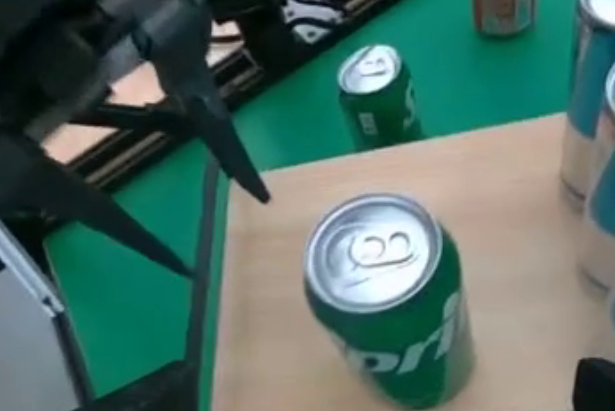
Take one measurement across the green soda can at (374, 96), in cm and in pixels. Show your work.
Real span ≈ 6.2 cm
Opposite edges: (342, 103), (413, 89)
Apparent span = √((413 - 342)² + (103 - 89)²) = 72 px
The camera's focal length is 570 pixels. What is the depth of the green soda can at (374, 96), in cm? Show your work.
Distance from the camera = focal length · real span / apparent span = 570 · 6.2 / 72 = 49.1 cm
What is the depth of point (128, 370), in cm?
55.9
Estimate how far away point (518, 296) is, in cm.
33.2
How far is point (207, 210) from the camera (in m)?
0.378
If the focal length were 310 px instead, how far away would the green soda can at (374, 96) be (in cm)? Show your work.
Distance from the camera = focal length · real span / apparent span = 310 · 6.2 / 72 = 26.7 cm
